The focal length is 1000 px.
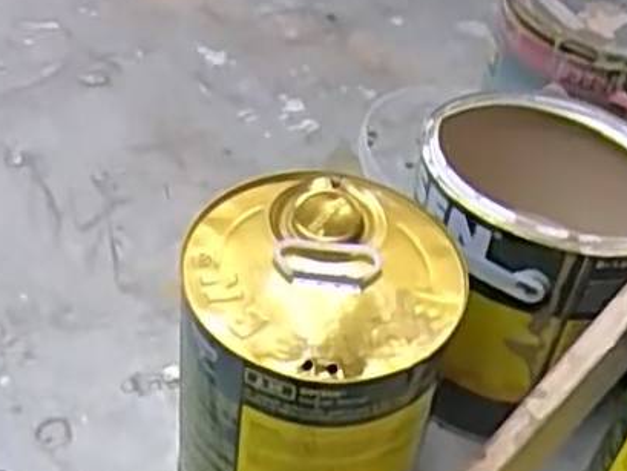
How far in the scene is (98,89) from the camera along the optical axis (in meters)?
1.037

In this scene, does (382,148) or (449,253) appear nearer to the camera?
(449,253)

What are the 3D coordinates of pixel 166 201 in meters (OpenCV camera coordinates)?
(-0.136, -0.031, 0.917)

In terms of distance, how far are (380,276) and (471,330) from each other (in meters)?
0.124

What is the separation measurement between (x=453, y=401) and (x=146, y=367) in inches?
9.18

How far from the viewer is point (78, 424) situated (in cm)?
73.1

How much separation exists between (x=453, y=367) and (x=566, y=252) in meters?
0.130

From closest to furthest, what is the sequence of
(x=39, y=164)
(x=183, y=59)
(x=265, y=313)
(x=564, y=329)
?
(x=265, y=313) → (x=564, y=329) → (x=39, y=164) → (x=183, y=59)

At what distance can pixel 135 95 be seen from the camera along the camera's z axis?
1033mm

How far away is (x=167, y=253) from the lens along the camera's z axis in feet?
2.776

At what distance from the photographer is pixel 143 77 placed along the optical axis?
1.051m

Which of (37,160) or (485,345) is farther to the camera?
(37,160)

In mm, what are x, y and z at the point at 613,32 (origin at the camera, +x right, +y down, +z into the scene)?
(236, -160, 796)

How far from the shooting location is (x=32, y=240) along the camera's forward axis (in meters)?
0.858

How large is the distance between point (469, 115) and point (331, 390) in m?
0.262

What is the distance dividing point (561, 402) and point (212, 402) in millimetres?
207

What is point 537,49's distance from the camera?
0.787 meters

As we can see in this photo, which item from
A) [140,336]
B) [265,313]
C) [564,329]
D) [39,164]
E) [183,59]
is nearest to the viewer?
[265,313]

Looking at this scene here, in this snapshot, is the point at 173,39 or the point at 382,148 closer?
the point at 382,148

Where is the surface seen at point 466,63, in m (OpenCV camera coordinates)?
(0.170, -0.191, 1.115)

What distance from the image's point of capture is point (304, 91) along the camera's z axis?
104.1 cm

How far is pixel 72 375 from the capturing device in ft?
2.493

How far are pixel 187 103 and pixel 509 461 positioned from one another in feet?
1.789
